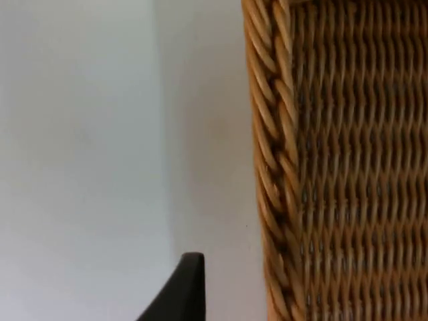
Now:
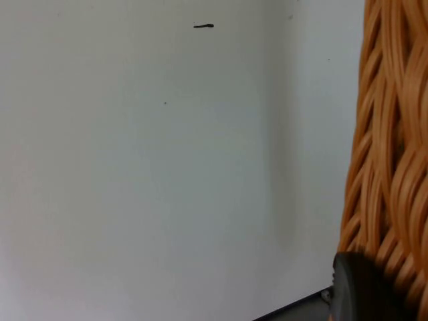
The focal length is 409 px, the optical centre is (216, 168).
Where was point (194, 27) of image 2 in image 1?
out of view
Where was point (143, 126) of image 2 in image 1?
out of view
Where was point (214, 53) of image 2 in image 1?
out of view
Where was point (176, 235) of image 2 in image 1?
out of view
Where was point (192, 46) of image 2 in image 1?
out of view
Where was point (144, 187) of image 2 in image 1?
out of view
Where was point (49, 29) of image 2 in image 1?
out of view
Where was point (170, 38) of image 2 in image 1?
out of view
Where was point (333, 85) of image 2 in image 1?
out of view
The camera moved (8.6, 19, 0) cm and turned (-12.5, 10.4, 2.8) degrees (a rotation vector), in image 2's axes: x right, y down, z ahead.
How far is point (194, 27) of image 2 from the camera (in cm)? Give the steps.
Match in image 1: out of view, so can't triangulate
Depth by eye ≈ 27.2 cm
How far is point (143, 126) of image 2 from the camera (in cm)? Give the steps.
Match in image 1: out of view, so can't triangulate
Depth by eye ≈ 27.4 cm
